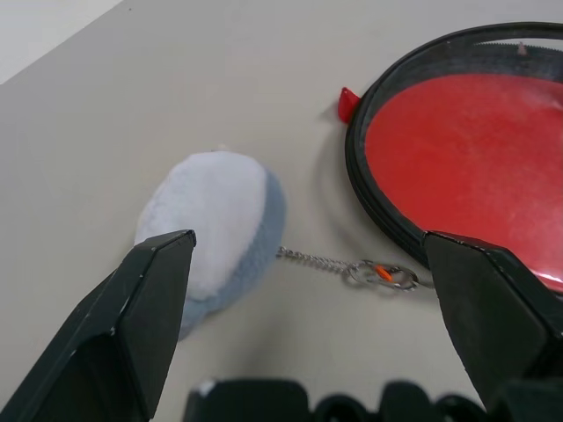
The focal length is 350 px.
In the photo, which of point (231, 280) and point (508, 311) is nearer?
point (508, 311)

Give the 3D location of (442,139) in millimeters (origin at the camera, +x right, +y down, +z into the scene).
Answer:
(97, -44, 209)

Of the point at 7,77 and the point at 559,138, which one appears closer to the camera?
the point at 559,138

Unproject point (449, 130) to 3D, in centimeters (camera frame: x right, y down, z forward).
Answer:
(10.3, -5.0, 21.2)

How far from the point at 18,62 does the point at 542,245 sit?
0.453 meters

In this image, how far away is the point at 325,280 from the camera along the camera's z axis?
0.561ft

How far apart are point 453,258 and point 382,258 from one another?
0.088 m

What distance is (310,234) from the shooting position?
184 mm

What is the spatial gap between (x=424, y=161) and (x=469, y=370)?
145mm

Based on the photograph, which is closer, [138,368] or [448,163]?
[138,368]

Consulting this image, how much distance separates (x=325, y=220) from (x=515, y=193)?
105 mm

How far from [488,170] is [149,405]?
20.3 centimetres

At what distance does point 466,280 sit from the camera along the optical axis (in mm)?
81

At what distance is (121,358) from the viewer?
60 mm

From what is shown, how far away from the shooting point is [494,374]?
0.230ft

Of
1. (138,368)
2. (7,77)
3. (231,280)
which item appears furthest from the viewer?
(7,77)

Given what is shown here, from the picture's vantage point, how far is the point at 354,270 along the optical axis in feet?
0.566

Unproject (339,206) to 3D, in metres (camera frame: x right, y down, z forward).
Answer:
(0.032, -0.003, 0.192)

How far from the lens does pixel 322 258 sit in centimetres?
17.7

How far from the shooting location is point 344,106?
227mm

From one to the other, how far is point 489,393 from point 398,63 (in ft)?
0.675

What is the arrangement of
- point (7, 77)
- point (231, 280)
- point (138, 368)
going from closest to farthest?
point (138, 368), point (231, 280), point (7, 77)

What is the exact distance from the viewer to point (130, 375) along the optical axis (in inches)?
2.45
